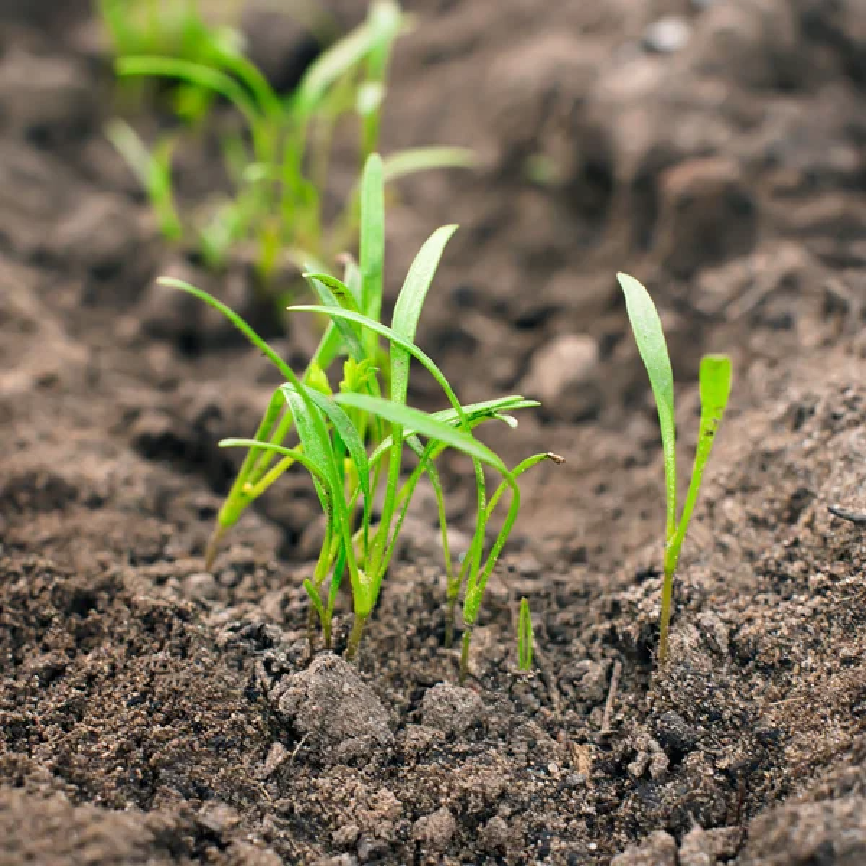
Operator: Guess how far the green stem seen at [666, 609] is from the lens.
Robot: 165 millimetres
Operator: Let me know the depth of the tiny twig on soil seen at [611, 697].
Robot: 168 millimetres
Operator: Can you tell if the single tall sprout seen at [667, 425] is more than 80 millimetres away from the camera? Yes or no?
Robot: yes
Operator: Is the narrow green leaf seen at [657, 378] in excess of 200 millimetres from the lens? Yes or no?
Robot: no
